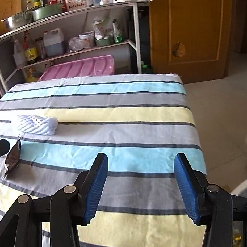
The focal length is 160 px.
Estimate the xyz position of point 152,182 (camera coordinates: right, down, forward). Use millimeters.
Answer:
(36, 76, 199)

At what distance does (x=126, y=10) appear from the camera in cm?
114.9

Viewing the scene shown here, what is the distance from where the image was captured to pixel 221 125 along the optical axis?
0.931 meters

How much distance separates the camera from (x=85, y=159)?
242 millimetres

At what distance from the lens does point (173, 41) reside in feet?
3.562

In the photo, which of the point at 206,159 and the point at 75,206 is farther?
the point at 206,159

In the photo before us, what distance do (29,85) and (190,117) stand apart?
1.667 ft

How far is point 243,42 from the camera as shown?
190.8 centimetres

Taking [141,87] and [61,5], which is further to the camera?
[61,5]

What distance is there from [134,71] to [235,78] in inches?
42.04

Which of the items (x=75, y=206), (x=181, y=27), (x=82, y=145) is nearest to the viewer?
(x=75, y=206)

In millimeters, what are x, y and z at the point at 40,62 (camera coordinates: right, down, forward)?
(-693, -484, 1157)

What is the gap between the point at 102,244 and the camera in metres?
0.144

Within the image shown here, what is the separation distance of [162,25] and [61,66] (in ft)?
2.659

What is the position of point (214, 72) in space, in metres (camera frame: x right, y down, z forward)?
(0.836, -0.475, 1.306)

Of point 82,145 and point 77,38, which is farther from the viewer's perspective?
point 77,38

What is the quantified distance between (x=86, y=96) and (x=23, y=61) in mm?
1139

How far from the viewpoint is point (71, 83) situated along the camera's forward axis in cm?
44.6

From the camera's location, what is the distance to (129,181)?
0.205m

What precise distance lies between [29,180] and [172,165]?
0.719 ft

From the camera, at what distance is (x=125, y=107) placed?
32.8 cm

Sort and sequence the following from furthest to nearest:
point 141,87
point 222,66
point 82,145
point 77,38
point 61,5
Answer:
point 222,66 > point 77,38 > point 61,5 > point 141,87 > point 82,145

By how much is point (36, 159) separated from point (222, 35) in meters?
1.536
